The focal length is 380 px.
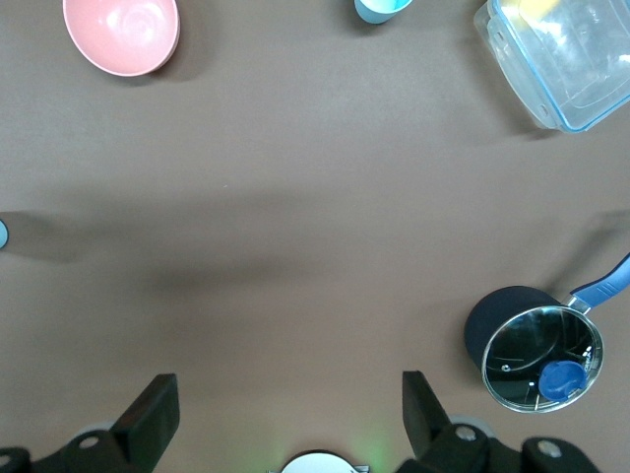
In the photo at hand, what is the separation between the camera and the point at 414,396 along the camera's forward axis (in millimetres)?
129

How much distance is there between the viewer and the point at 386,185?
0.553 m

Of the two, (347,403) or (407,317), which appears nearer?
(407,317)

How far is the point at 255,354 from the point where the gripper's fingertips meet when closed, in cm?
48.7

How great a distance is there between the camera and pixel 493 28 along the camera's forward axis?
458 millimetres

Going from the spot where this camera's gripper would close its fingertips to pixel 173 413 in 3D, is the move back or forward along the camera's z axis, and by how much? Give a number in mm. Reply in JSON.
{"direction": "back", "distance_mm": 19}

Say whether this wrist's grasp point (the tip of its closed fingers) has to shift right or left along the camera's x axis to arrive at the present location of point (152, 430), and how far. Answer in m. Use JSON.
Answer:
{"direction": "left", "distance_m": 0.044}

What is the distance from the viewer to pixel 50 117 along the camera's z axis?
53.1cm

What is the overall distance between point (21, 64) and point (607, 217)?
33.94 inches

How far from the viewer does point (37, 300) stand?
602 millimetres

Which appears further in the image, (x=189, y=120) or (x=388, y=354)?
(x=388, y=354)

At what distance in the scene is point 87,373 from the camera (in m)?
0.636

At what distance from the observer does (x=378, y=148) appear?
540mm

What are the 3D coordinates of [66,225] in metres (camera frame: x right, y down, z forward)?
(-0.379, -0.020, 0.570)

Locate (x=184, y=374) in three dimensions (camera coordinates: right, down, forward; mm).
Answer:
(-223, 229, 635)

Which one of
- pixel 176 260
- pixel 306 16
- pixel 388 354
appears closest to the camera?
pixel 306 16

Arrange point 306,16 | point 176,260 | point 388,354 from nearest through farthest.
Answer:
1. point 306,16
2. point 176,260
3. point 388,354

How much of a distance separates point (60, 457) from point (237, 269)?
49.2 cm

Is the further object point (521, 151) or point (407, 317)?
point (407, 317)

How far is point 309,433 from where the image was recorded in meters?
0.664

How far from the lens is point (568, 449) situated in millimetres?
94

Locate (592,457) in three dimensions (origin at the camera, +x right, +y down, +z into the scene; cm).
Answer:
(49.0, 39.2, 67.5)

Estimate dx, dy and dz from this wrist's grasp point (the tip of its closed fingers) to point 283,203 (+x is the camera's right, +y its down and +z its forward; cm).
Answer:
(-3.8, -11.0, 39.6)

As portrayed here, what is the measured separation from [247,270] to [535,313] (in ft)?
1.356

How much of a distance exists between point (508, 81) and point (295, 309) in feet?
1.444

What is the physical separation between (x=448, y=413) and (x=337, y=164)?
46.6 cm

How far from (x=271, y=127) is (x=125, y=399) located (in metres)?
0.520
